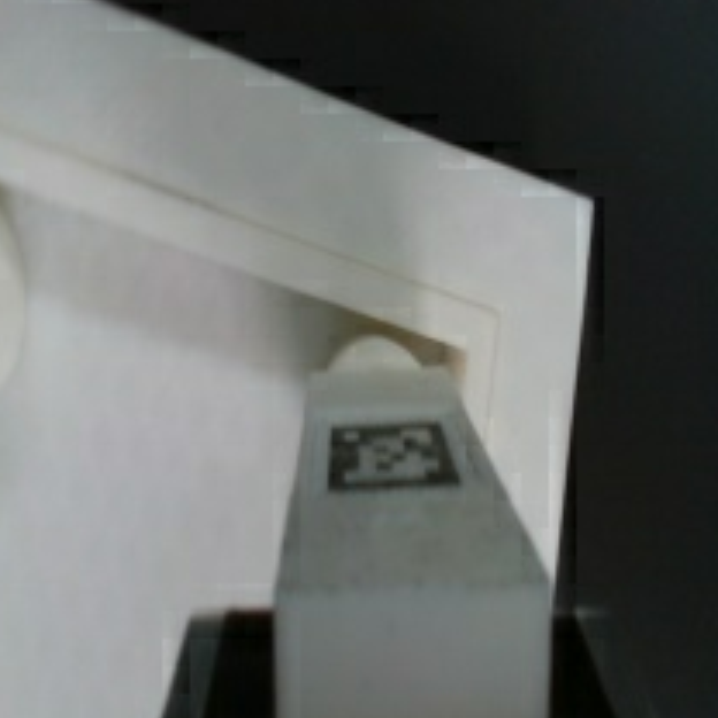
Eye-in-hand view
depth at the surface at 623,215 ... 0.165 metres
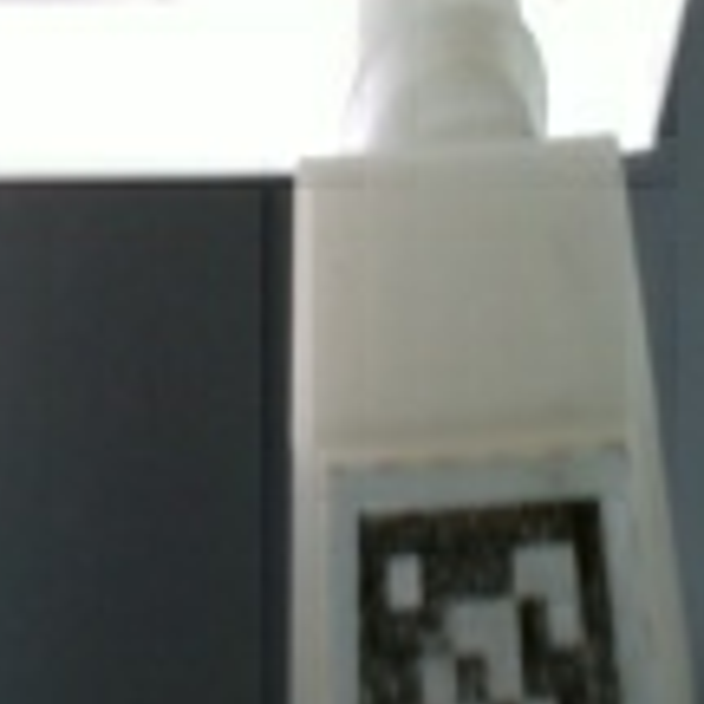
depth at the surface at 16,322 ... 0.229 metres
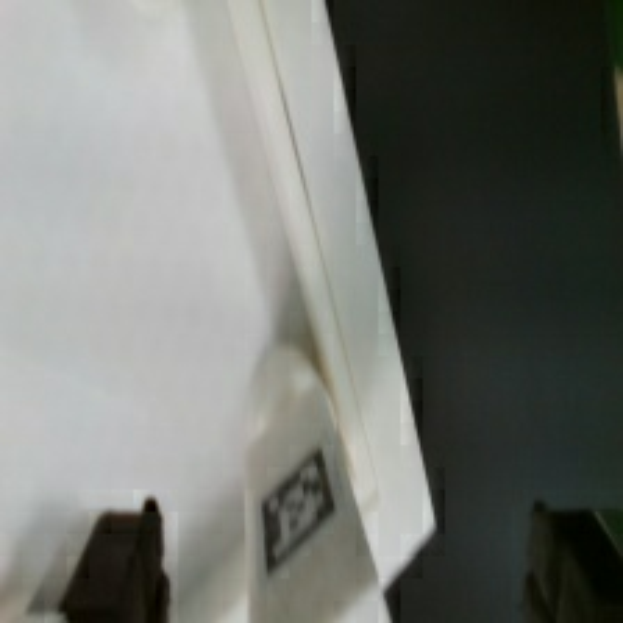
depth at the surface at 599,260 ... 0.233 metres
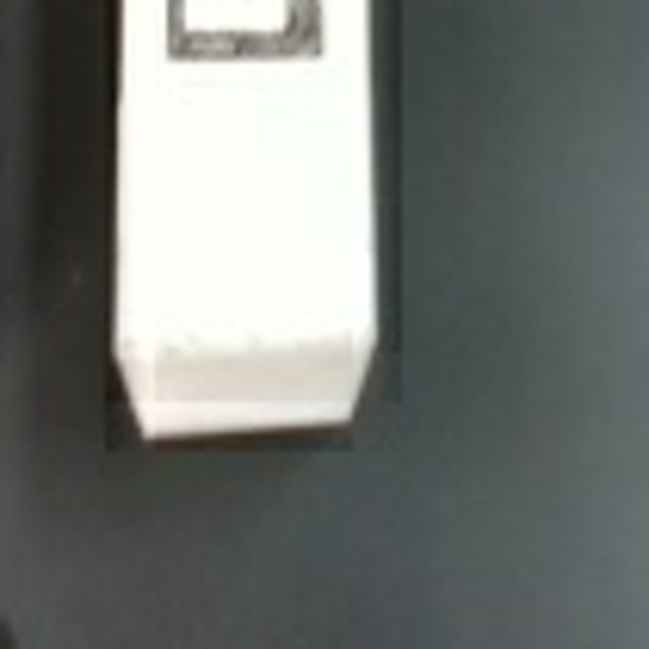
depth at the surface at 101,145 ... 0.146 metres
